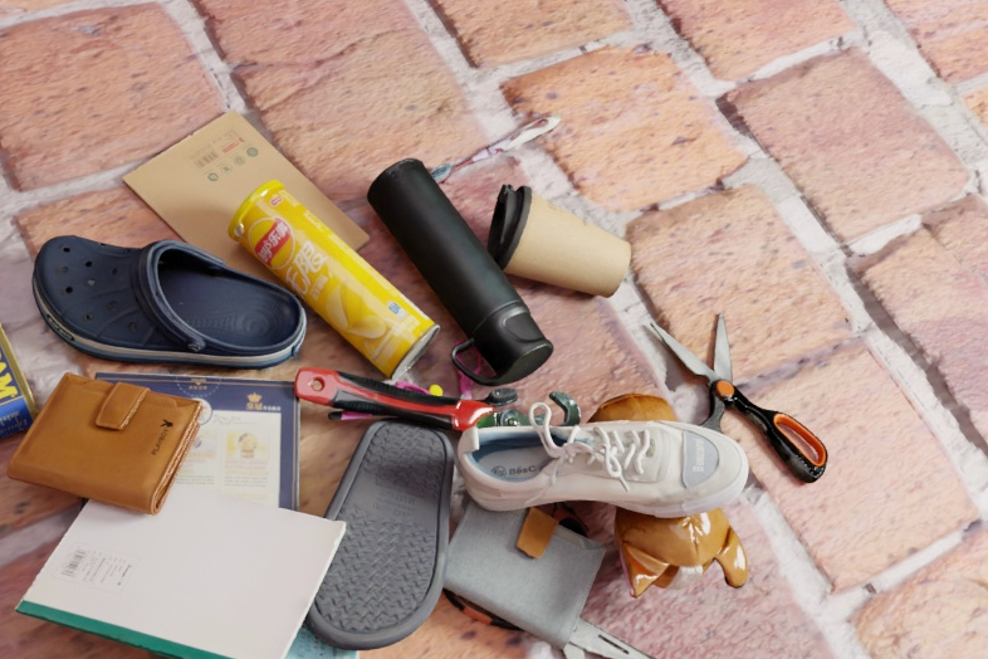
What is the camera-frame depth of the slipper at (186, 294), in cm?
104.0
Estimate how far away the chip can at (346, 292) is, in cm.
109.1
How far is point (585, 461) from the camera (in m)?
0.918
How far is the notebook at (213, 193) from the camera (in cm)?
115.3
